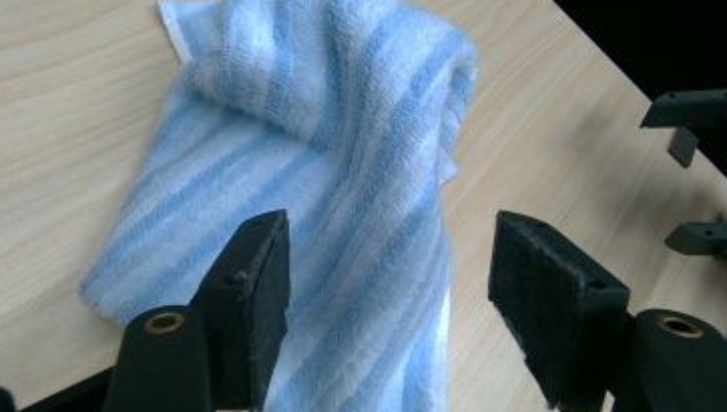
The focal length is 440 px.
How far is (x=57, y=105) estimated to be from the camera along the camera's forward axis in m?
0.177

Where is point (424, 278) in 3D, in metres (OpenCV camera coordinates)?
(0.019, 0.023, 0.139)

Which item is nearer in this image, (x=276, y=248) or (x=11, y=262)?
(x=276, y=248)

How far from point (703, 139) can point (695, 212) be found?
10.0 cm

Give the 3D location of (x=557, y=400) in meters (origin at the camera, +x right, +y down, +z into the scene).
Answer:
(0.034, 0.034, 0.076)

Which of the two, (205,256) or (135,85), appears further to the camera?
(135,85)

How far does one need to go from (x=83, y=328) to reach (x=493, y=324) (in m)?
0.177

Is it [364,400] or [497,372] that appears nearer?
[364,400]

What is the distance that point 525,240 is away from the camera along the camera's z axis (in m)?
0.089

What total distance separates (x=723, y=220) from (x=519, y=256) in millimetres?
357

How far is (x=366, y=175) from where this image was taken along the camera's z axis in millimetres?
139

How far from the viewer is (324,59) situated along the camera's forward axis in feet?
0.489

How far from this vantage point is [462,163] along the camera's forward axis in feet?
0.844

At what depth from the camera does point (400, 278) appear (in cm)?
13.3

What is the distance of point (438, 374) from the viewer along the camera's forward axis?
0.550ft

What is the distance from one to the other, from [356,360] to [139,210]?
0.291ft

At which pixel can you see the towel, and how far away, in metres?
(330, 177), 0.158 metres

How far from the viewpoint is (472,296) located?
219mm
